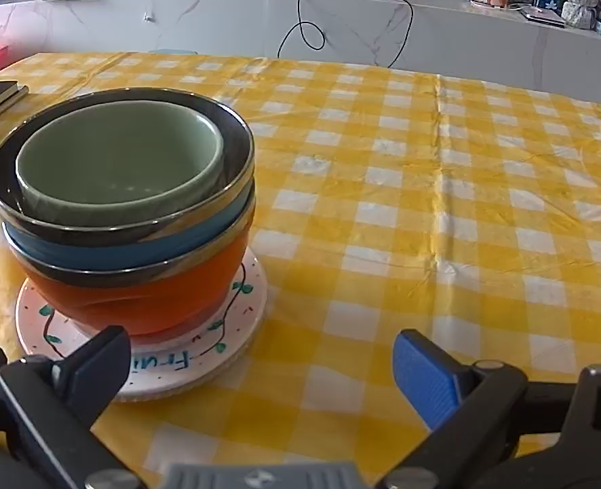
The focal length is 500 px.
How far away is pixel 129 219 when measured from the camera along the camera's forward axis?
0.190 meters

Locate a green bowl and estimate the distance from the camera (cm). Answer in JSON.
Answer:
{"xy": [119, 165], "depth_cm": 25.1}

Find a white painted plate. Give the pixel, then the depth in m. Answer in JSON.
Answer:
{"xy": [170, 372], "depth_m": 0.240}

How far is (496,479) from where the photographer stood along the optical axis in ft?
0.190

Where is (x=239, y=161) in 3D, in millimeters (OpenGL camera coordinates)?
(-27, 36, -222)

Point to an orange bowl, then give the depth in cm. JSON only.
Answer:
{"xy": [150, 294], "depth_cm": 20.5}

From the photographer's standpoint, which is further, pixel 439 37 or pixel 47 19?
pixel 47 19

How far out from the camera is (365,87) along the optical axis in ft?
1.919

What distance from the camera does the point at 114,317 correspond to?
0.210 m

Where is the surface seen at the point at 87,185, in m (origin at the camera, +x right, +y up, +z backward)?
(-0.107, 0.029, -0.239)

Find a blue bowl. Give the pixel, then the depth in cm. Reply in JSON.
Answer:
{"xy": [109, 257], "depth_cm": 18.8}

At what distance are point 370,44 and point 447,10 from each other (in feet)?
0.924

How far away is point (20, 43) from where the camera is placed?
178.1 centimetres

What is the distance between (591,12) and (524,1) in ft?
0.868

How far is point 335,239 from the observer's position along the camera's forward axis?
356mm

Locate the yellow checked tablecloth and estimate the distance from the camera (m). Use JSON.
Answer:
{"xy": [509, 233], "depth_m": 0.367}

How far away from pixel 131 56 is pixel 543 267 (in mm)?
620

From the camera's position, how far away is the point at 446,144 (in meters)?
0.478

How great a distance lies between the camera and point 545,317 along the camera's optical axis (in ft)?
0.977

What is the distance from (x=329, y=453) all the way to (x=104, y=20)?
187.7cm

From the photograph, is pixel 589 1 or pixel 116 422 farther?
pixel 589 1

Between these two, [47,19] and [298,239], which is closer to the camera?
[298,239]
